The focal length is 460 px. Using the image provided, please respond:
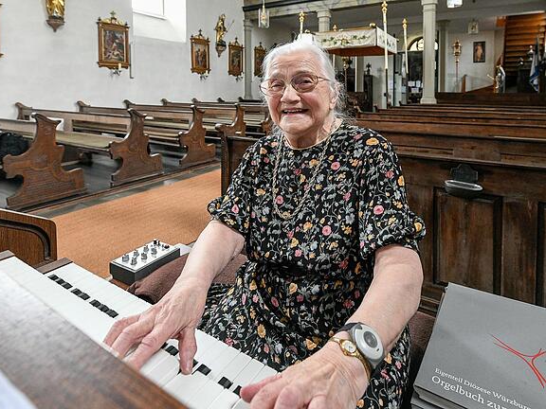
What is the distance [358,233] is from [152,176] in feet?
17.5

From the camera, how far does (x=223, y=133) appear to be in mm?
3717

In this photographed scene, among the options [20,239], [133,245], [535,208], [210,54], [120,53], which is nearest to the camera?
[20,239]

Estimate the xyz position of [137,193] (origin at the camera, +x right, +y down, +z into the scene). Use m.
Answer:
(-1.59, -0.13, 5.40)

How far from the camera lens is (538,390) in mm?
1011

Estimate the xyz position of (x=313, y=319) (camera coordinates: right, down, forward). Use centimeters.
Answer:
(12, 33, 133)

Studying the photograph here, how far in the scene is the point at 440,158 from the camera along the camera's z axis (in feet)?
7.86

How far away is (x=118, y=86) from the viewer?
9.70 metres

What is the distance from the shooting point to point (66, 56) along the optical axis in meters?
8.60

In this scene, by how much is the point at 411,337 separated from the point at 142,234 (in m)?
2.83

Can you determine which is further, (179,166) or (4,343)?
(179,166)

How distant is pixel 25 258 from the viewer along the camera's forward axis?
1393 millimetres

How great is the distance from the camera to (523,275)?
2.17 meters

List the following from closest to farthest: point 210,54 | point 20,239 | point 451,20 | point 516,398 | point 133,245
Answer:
point 516,398, point 20,239, point 133,245, point 210,54, point 451,20

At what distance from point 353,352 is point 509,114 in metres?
4.93

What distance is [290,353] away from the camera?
1339mm

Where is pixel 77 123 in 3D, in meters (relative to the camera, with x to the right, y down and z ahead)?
(-3.54, -1.46, 8.29)

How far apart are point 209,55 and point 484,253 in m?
11.0

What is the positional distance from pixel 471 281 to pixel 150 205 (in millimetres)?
3430

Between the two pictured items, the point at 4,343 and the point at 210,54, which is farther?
the point at 210,54

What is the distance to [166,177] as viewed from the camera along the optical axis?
6.34 metres

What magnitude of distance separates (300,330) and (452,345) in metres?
0.42
